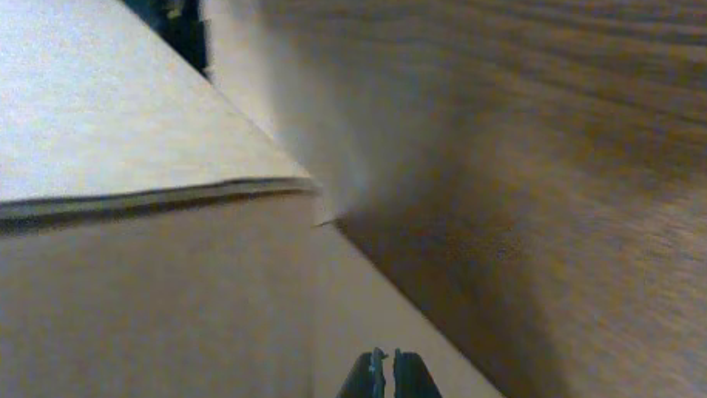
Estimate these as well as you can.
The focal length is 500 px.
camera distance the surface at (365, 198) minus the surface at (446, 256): 5.5 cm
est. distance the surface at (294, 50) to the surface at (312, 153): 5.9 cm
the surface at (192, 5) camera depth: 29.1 cm
